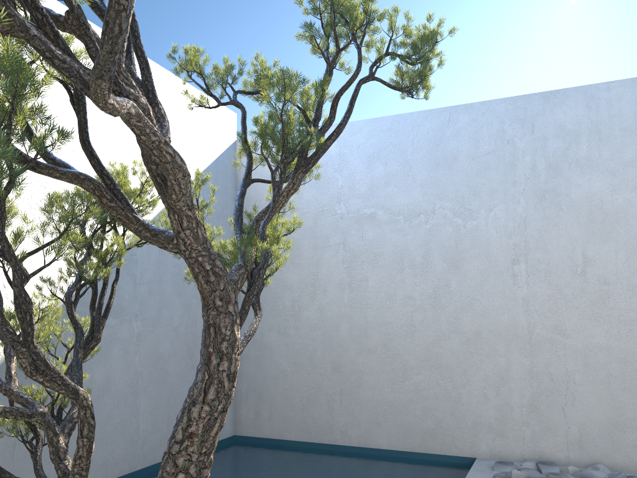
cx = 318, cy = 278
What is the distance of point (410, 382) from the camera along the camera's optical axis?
4.41m

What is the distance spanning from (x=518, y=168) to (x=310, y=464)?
2747 mm

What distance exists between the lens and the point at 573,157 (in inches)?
159

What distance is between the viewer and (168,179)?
162 cm

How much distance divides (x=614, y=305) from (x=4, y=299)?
153 inches

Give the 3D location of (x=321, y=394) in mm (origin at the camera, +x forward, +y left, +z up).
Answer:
(4706, -24, -991)

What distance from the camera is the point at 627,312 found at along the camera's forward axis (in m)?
3.83

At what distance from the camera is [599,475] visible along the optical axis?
3.57 metres

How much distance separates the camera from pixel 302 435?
4.75m

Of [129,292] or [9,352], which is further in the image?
[129,292]

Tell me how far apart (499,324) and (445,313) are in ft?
1.37

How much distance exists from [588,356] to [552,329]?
303 mm

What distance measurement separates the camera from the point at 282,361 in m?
4.87

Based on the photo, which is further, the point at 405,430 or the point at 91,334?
the point at 405,430

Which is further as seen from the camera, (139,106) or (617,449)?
(617,449)

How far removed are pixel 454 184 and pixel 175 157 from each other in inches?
126

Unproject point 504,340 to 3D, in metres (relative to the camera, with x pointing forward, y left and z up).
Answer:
(4.14, -1.40, -0.46)

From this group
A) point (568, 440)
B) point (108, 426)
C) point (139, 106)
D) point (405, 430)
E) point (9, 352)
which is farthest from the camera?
point (405, 430)

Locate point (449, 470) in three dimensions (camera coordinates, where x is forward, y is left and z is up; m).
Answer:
(3.99, -0.95, -1.39)

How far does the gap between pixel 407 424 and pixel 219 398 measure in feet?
9.81

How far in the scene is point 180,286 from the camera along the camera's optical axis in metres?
4.37

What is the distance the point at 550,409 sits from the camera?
398 cm

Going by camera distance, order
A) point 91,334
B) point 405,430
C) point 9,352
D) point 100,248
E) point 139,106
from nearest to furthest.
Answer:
point 139,106 < point 9,352 < point 91,334 < point 100,248 < point 405,430
